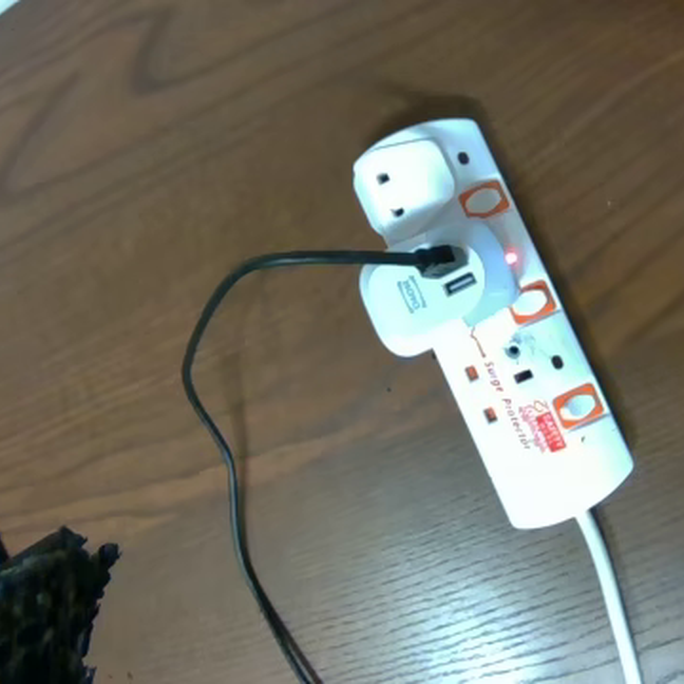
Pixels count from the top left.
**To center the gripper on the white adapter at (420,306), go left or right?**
Right.

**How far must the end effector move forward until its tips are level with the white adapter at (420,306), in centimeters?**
Approximately 18.5 cm.

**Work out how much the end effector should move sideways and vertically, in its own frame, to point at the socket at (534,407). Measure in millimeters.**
Right by 75 mm and down by 82 mm.

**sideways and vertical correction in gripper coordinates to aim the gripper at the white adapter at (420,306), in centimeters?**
Right by 1.9 cm and down by 3.0 cm.

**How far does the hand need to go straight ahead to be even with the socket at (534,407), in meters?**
Approximately 0.185 m.

